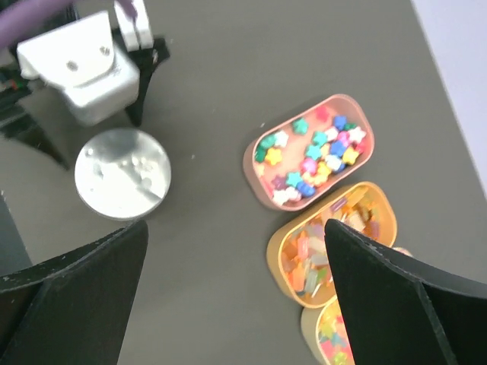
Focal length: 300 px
How wide does the hand have to open to take the pink tray? Reply in plain English. -> Close to 109 mm.
Distance of the pink tray from the lens? Reply in plain English. -> 424 mm from the camera.
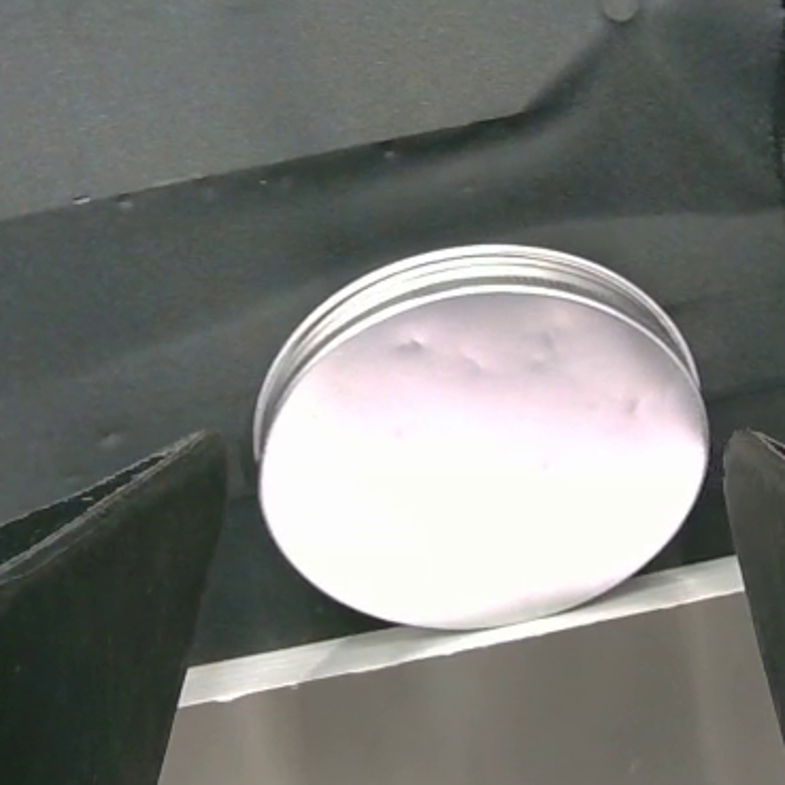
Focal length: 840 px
How wide does the hand have to open to take the silver disc lid? Reply in plain English. -> Close to 80 mm.
Distance of the silver disc lid from the lens? Reply in plain English. -> 148 mm from the camera.
